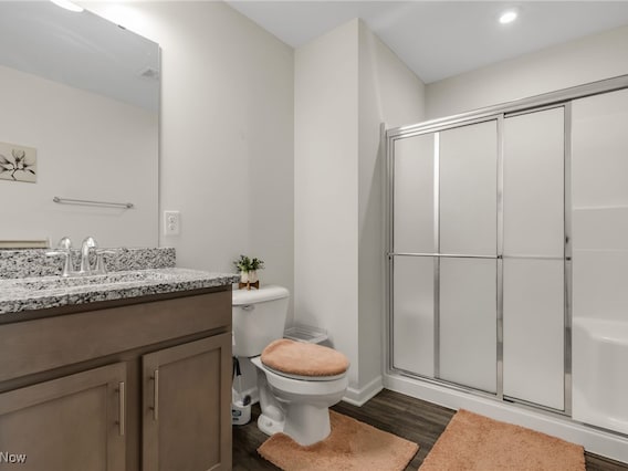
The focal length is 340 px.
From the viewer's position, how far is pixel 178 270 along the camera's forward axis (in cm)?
163

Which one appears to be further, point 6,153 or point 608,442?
point 608,442

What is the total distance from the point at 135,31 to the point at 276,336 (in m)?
1.75

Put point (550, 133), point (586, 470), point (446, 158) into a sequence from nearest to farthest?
point (586, 470)
point (550, 133)
point (446, 158)

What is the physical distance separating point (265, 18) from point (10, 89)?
148 cm

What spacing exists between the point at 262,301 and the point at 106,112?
1.19m

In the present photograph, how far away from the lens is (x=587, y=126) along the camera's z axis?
175cm

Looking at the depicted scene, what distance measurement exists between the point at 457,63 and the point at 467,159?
121cm

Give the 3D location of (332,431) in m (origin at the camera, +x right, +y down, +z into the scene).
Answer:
(0.10, 1.06, 1.82)

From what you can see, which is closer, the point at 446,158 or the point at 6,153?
the point at 6,153

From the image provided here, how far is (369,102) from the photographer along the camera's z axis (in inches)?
90.9

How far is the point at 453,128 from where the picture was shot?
2.18 m

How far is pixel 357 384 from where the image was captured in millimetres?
2158

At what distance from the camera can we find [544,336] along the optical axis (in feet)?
6.15

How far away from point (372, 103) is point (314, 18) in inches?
25.6

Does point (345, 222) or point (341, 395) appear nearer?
point (341, 395)

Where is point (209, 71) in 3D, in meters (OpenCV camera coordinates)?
(-0.60, -0.95, 1.95)

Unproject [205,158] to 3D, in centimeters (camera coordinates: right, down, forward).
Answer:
(-62, -44, 193)

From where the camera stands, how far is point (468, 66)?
2.88m

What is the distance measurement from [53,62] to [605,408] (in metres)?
3.04

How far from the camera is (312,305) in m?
2.42

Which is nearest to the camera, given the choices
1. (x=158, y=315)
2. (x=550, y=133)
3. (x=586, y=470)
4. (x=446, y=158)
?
(x=158, y=315)

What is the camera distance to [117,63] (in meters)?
1.61
